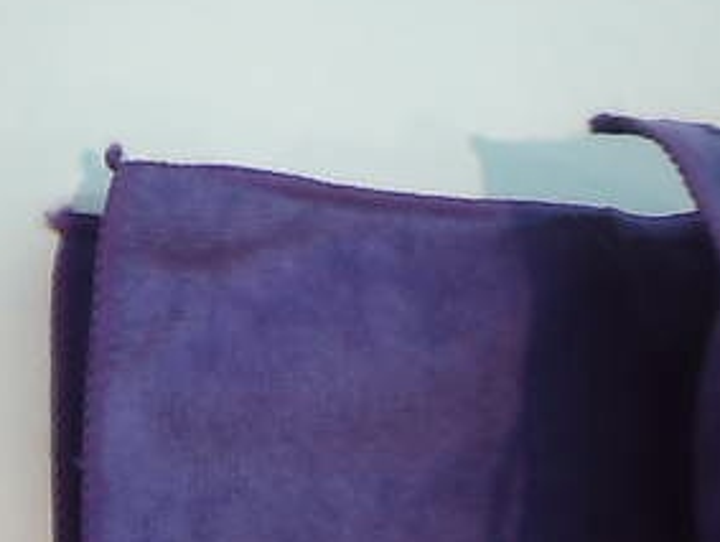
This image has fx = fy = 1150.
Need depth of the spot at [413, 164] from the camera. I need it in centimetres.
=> 29 centimetres
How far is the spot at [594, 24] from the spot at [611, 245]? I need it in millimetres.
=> 64 millimetres
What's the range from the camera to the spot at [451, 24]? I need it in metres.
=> 0.31 metres
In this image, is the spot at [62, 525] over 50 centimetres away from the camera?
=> no
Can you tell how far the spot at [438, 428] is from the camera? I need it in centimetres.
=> 28 centimetres
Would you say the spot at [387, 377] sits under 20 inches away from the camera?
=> yes
